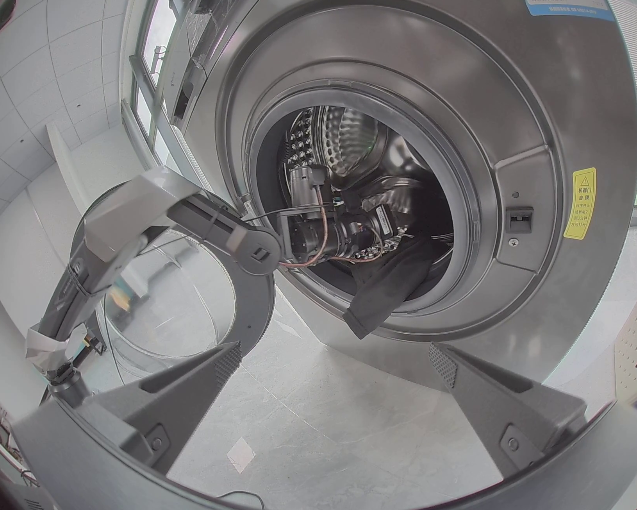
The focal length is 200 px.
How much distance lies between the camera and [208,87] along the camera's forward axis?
0.199 m

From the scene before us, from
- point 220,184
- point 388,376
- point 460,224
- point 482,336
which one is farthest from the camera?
point 388,376

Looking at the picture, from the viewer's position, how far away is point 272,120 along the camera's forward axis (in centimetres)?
19.0

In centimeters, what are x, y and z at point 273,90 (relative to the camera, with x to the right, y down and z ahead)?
(-4.9, -16.9, 17.0)

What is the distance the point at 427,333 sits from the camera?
268mm

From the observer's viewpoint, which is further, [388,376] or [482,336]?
[388,376]

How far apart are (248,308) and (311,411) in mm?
293

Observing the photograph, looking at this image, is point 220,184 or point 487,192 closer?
point 487,192

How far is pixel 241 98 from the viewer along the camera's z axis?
20.0cm

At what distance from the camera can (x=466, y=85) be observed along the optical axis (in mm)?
82

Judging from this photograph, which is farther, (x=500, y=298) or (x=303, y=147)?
(x=303, y=147)

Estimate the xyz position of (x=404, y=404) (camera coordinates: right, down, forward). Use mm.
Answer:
(181, 330, 365)

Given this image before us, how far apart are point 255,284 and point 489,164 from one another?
41.1 centimetres

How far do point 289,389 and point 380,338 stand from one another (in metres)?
0.316

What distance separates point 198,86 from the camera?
204mm

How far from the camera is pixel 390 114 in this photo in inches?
4.82

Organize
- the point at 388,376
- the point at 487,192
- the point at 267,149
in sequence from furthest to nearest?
1. the point at 388,376
2. the point at 267,149
3. the point at 487,192

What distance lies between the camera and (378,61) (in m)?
0.104

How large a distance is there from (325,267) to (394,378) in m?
0.319

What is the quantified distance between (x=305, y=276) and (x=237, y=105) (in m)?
0.307

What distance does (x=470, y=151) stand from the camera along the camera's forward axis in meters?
0.109

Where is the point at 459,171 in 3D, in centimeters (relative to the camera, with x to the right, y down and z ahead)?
(10.3, -6.0, 12.0)

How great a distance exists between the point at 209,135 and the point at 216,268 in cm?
23.5
